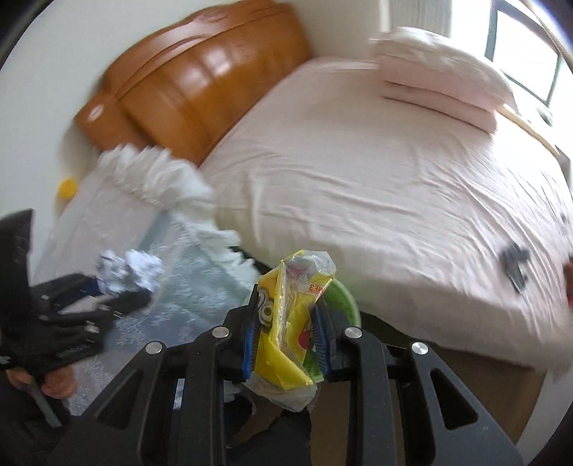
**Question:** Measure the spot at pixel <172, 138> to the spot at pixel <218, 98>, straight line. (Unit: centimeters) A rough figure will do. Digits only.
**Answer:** 28

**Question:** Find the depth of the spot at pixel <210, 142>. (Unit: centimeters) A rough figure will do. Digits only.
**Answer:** 83

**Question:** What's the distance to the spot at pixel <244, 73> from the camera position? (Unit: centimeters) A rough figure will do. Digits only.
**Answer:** 82

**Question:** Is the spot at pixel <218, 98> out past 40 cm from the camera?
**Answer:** Yes.

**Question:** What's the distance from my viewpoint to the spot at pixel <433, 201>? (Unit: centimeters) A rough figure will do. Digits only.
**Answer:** 55

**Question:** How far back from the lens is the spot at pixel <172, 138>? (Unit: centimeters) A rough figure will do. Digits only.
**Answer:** 66

